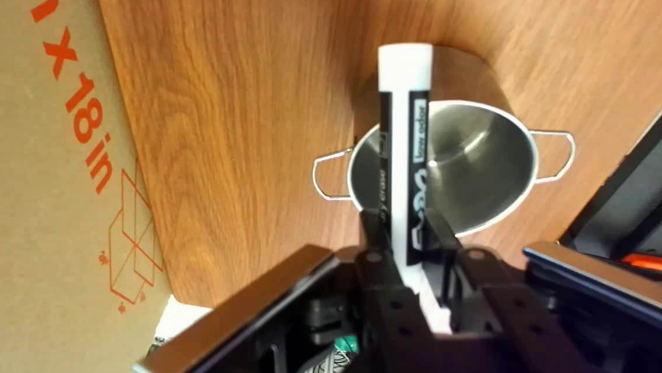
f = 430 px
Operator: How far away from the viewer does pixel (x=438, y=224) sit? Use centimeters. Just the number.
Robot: 15.2
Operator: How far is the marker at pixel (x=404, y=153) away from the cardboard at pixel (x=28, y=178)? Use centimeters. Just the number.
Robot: 19.4
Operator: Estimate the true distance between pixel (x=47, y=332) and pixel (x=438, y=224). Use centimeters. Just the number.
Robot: 24.4
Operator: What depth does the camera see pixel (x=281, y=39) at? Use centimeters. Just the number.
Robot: 25.6
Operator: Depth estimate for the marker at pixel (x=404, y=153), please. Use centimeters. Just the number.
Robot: 15.1
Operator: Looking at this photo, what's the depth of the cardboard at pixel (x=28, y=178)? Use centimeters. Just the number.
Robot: 22.0
